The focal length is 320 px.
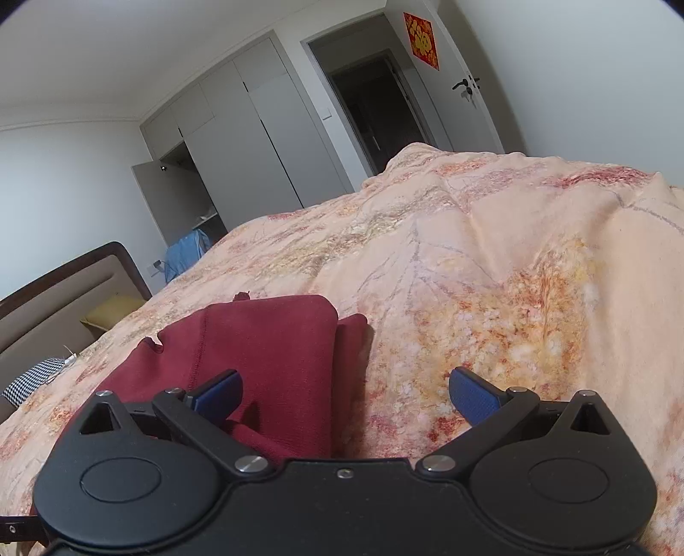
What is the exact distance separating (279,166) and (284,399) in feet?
9.432

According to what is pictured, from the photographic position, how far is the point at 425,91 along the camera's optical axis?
3199 millimetres

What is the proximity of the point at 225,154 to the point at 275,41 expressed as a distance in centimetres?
120.1

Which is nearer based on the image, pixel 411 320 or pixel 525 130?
pixel 411 320

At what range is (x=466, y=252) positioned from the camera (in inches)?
9.15

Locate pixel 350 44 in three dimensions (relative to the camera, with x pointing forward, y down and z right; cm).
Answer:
(295.8, -296.4, 4.7)

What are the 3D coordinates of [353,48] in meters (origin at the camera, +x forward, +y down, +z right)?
(3.022, -2.954, 0.084)

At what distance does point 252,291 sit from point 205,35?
3.091 m

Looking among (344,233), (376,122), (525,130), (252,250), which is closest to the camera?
(344,233)

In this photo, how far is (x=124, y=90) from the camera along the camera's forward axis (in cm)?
207.9

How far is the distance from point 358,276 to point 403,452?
211 millimetres

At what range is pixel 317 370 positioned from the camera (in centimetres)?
13.8

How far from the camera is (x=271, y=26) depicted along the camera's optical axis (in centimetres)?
214.3

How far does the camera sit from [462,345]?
15.2 centimetres

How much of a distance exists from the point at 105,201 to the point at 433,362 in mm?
2968

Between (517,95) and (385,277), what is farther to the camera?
(517,95)

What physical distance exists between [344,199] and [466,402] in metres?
1.212

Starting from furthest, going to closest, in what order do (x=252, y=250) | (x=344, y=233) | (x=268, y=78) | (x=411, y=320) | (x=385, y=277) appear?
(x=268, y=78), (x=252, y=250), (x=344, y=233), (x=385, y=277), (x=411, y=320)

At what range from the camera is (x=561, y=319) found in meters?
0.125

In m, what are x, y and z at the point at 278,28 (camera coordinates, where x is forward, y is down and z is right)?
(2.153, -2.445, -0.623)

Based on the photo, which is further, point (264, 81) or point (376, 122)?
point (376, 122)

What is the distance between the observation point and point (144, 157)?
2.625 metres

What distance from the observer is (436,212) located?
34.7 centimetres
